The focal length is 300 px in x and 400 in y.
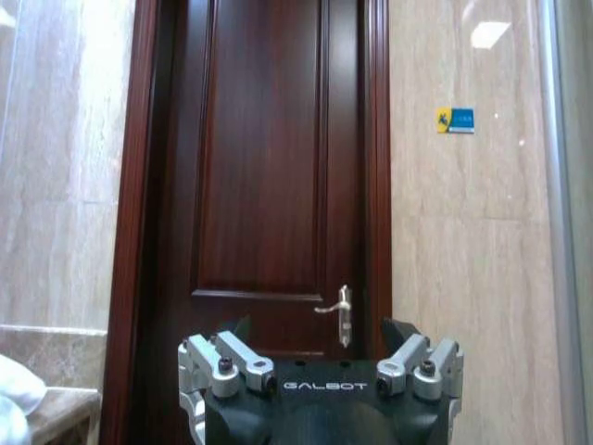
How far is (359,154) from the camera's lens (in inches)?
39.03

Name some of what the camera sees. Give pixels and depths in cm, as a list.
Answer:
- towel (14,400): 58.5 cm

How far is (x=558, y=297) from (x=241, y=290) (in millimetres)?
964

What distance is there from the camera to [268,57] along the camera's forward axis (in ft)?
3.382

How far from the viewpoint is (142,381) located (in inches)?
34.08

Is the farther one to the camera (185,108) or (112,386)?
(185,108)

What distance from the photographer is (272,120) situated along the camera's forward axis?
1014mm

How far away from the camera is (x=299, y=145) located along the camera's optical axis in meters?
1.008

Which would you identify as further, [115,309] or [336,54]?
[336,54]

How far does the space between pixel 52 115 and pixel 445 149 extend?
1211mm

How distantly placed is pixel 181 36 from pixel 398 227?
864mm

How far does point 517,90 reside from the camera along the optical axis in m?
0.983

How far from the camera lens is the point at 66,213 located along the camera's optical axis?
2.885 ft

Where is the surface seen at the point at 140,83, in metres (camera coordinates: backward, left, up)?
(-0.890, 0.477, 0.317)

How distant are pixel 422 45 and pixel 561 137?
477mm

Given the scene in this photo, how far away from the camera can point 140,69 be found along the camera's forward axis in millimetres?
893

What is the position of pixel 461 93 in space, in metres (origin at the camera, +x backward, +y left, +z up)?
(-0.960, -0.516, 0.320)
